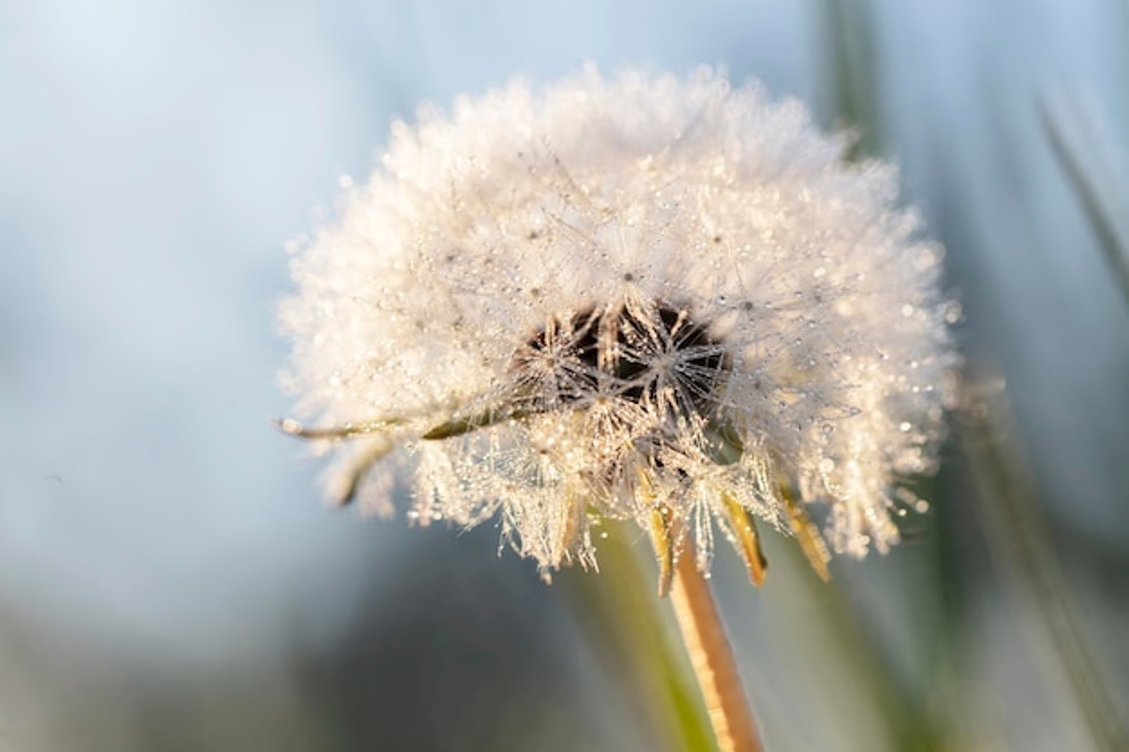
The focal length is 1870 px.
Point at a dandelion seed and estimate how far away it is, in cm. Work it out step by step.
Location: (623, 325)
Endpoints: (287, 303), (947, 347)
Apparent span = √((947 - 287)² + (347 - 303)²) = 661 px
Real span ≈ 4.0 cm
Distance = focal length × real span / apparent span = 1870 × 4.0 / 661 = 11.3 cm
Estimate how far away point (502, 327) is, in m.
0.11
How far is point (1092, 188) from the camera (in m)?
0.11
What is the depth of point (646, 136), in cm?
11.7
